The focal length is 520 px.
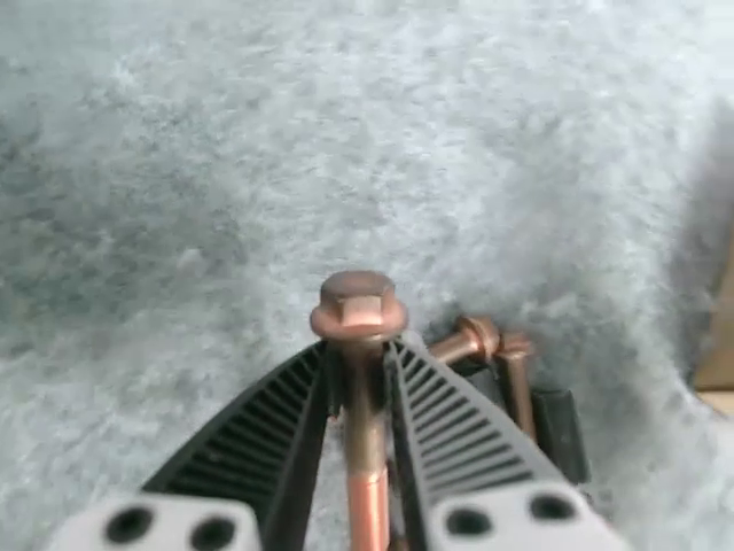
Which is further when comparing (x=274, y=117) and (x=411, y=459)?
(x=274, y=117)

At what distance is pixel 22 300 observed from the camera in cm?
15.7

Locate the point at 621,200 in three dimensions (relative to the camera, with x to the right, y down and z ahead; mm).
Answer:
(128, -39, 261)

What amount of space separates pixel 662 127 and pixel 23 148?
302 mm

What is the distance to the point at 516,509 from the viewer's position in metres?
0.07

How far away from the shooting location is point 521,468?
0.08 metres

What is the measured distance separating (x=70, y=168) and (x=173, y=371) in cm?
7.5

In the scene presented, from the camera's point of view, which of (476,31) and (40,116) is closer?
(40,116)

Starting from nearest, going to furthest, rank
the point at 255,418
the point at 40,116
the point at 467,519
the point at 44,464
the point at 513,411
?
the point at 467,519
the point at 255,418
the point at 44,464
the point at 40,116
the point at 513,411

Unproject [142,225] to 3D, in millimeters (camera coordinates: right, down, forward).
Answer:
(-75, -18, 175)

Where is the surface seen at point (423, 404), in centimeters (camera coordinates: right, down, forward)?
(1.1, 2.5, 10.2)

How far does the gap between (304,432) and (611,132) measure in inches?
9.67

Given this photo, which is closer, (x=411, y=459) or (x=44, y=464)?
(x=411, y=459)

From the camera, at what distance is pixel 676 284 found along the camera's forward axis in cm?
25.9

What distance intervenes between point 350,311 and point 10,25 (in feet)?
0.53

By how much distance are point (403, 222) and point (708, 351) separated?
0.519 ft

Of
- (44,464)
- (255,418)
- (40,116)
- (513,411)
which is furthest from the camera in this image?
(513,411)

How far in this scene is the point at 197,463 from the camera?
0.287ft

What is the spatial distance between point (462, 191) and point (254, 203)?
92 mm

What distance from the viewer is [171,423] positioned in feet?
0.54

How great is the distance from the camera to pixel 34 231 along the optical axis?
163 millimetres

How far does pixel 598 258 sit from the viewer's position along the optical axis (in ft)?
0.80

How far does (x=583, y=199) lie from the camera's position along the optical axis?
0.825 feet
